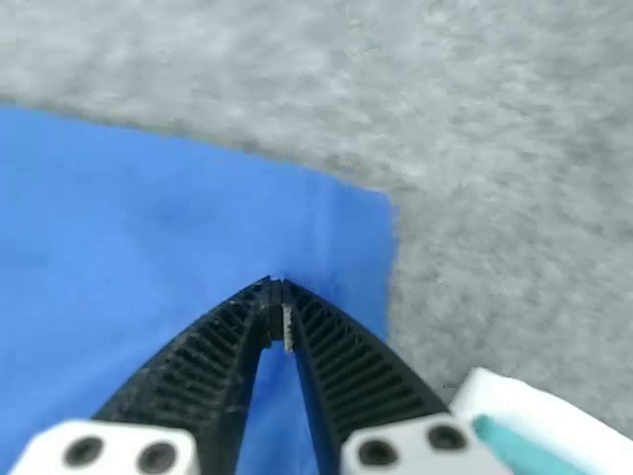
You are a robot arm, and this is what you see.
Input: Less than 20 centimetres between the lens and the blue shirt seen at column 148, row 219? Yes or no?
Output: Yes
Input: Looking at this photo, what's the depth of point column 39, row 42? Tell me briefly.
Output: Looks like 12.4 centimetres.
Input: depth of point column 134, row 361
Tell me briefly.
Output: Roughly 13.8 centimetres.
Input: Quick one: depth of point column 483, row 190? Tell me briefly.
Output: Close to 14.3 centimetres.
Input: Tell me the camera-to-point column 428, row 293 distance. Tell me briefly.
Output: Point column 428, row 293 sits about 14.7 centimetres away.
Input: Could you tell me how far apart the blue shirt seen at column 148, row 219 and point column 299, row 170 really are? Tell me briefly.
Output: Roughly 4.7 centimetres.
